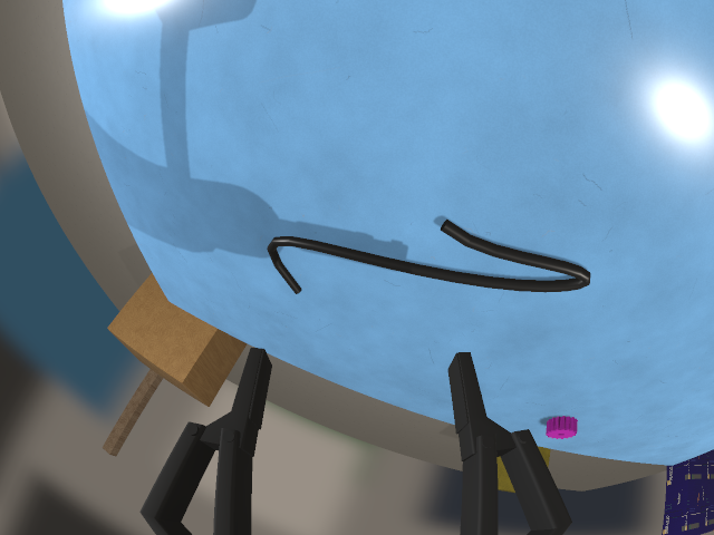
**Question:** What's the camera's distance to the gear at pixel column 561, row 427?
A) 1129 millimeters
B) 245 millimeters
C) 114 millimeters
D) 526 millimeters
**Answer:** B

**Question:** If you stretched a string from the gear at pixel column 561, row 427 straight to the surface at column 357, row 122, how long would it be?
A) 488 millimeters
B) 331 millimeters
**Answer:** B

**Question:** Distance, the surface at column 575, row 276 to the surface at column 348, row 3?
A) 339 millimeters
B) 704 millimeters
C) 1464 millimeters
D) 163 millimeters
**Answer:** D

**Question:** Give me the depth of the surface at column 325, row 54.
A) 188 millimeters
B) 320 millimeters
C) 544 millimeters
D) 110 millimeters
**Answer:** D

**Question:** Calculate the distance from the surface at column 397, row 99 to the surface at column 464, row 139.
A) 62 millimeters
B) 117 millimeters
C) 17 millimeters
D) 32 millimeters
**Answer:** D

